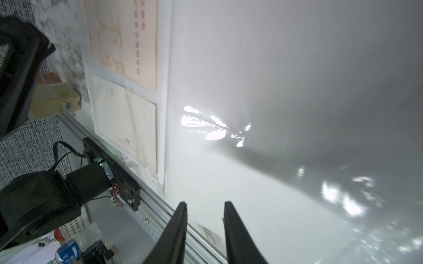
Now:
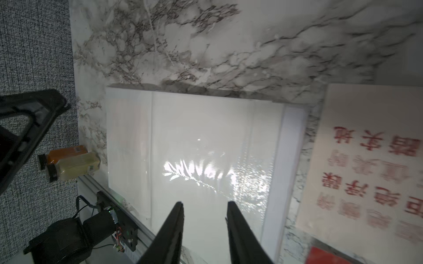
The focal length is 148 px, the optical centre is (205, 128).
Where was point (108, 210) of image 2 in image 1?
[99, 163]
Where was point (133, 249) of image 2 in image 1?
[135, 209]
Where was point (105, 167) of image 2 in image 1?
[88, 106]
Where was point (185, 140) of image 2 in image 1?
[257, 51]
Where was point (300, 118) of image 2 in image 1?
out of view
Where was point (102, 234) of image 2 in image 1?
[93, 190]
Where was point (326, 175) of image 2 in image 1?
out of view
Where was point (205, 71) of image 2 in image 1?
out of view
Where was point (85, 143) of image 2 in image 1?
[56, 69]
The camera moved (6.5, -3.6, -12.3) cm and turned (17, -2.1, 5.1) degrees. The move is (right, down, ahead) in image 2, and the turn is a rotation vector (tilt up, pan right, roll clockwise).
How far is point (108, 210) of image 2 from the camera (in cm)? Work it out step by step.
Same point in image 1: (99, 163)
Lens distortion: small, but non-square pixels can throw off triangulation
Depth by eye ≈ 40.4 cm
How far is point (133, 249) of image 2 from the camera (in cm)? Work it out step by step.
Same point in image 1: (135, 209)
Lens distortion: small, but non-square pixels can throw off triangulation
Depth by eye ≈ 36.9 cm
